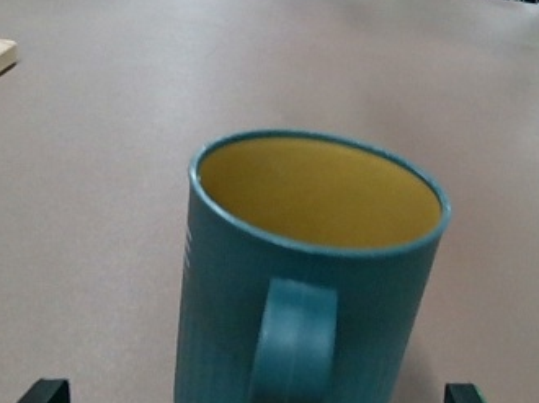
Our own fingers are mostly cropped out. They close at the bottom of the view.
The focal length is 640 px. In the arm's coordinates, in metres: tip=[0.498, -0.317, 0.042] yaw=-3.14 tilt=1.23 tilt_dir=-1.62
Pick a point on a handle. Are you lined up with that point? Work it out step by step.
Handle: pixel (299, 320)
Going straight down, the gripper lands at: (259, 394)
Gap right in the image ≈ 0.007 m
Gap up in the image ≈ -0.001 m
Image right, in the arm's axes = (cos(yaw), sin(yaw)) = (cos(-3.14), sin(-3.14)) = (-1.000, -0.002)
Image up, in the arm's axes = (-sin(yaw), cos(yaw)) = (0.002, -1.000)
Move = gap right * image right + gap up * image up = 0.007 * (-1.000, -0.002) + (-0.001) * (0.002, -1.000) = (-0.007, 0.001) m
Goal = tip + move = (0.498, -0.317) + (-0.007, 0.001) = (0.491, -0.316) m
Distance to move = sqrt((-0.007)^2 + 0.001^2) = 0.007 m
Lined up (within 0.02 m)? 0.007 < 0.02, so yes
